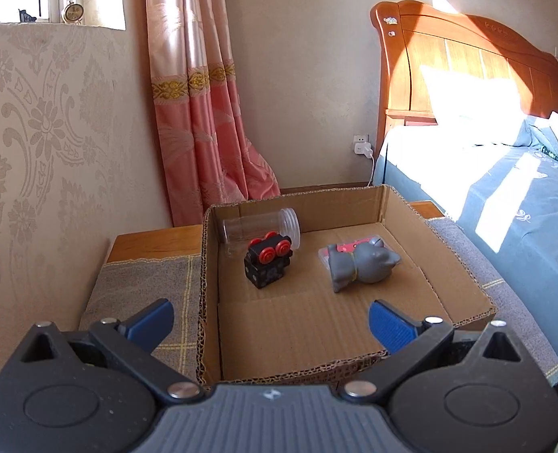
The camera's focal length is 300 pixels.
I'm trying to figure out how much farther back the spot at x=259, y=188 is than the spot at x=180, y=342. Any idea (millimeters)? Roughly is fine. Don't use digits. Nine hundred fifty-six millimetres
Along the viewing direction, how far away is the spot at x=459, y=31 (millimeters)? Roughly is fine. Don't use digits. One thousand one hundred five millimetres
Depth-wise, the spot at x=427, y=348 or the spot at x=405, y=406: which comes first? The spot at x=405, y=406
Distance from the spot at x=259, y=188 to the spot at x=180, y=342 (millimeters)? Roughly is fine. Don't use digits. Nine hundred ninety-eight millimetres
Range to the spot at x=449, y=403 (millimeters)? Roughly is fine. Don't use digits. Forty-nine millimetres
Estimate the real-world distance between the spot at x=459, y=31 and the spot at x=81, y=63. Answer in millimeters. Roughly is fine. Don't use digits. One thousand six hundred fifty-seven millimetres
